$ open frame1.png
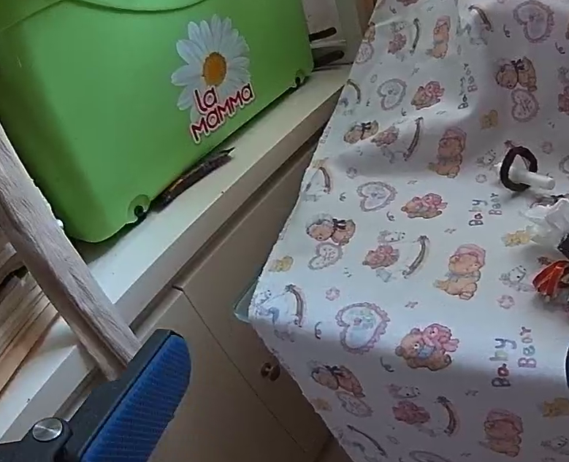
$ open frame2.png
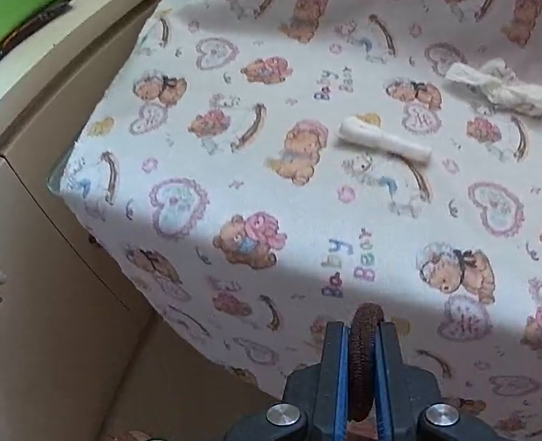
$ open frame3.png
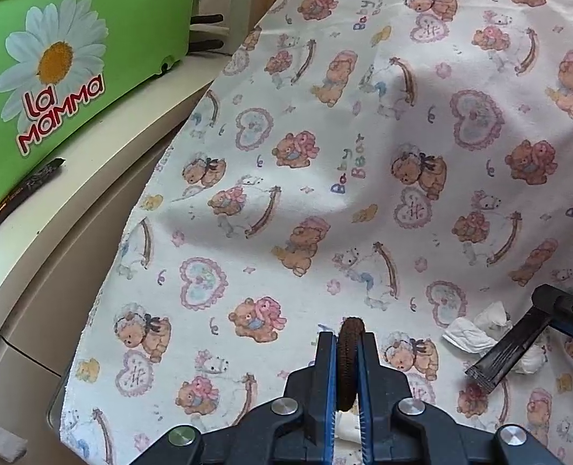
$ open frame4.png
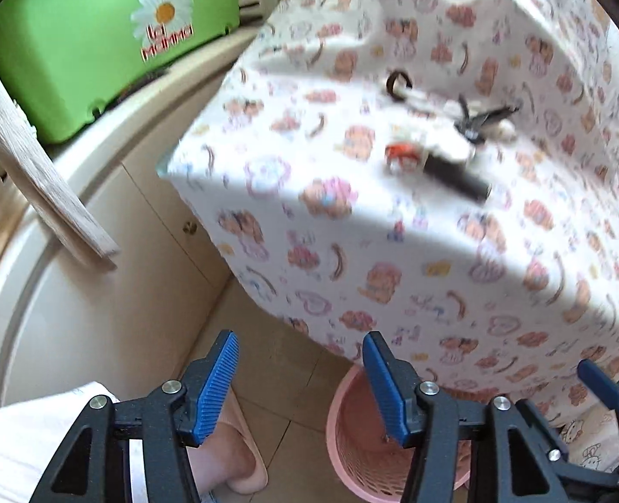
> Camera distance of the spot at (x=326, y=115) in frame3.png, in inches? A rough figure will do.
Around 9 in.
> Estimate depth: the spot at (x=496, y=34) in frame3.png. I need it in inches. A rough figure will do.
It's about 6 in away.
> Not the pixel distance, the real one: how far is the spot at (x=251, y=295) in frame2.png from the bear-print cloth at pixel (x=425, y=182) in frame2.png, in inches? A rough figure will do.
4 in
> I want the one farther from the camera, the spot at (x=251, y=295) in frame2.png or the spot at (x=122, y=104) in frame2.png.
The spot at (x=122, y=104) in frame2.png is deeper.
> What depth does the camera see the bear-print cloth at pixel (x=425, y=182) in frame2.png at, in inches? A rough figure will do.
The depth is 8 in.
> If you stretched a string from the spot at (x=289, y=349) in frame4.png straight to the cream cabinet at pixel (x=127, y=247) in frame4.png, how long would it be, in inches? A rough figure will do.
Roughly 14 in in a straight line.
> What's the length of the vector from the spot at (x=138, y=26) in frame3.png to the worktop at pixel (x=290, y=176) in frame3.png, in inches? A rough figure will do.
It's about 9 in.
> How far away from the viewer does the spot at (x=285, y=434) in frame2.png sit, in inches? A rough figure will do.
3 in from the camera.
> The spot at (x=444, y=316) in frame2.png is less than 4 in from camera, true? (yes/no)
No
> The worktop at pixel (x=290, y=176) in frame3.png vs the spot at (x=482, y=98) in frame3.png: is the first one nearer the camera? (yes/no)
No
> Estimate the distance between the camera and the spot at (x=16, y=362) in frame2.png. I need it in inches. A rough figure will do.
Maybe 13 in.
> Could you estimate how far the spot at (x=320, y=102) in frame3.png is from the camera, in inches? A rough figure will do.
Close to 9 in.
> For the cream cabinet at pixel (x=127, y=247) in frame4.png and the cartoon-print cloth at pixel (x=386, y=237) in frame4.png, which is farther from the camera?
That would be the cream cabinet.
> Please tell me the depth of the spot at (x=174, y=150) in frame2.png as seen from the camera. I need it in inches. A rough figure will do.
Roughly 9 in from the viewpoint.
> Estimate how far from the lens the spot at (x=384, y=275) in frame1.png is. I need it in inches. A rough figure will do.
I'd estimate 11 in.
